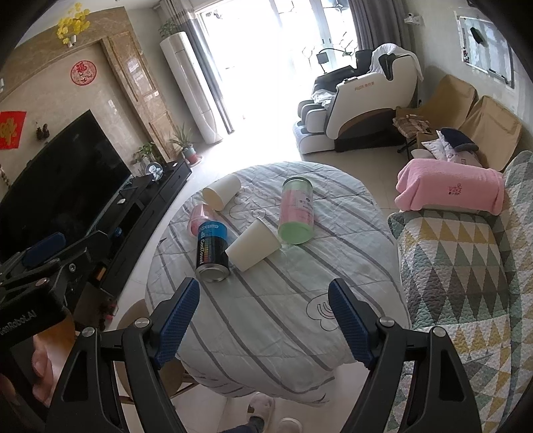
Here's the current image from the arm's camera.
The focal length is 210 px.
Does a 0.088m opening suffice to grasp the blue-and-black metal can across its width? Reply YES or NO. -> YES
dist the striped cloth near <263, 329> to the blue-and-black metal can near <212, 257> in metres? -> 0.153
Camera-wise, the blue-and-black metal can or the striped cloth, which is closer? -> striped cloth
